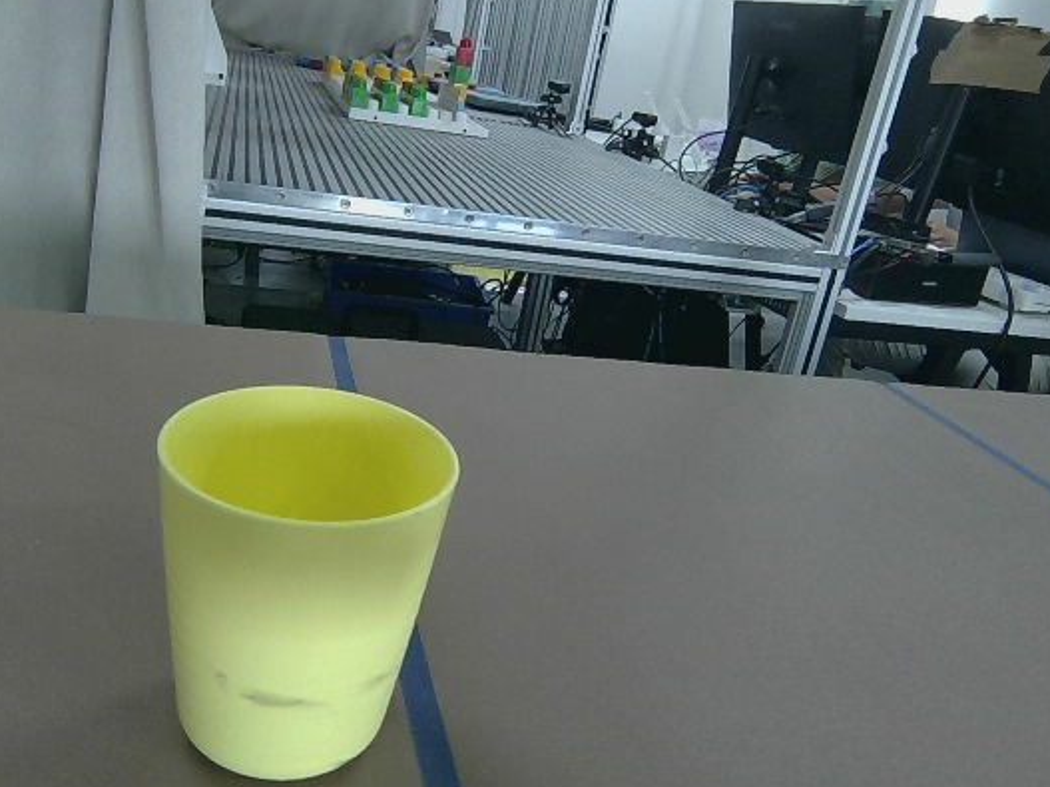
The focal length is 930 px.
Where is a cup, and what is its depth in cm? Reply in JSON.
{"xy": [303, 495], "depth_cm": 28.0}
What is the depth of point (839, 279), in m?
1.340
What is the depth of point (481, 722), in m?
0.276
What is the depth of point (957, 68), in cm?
163.7
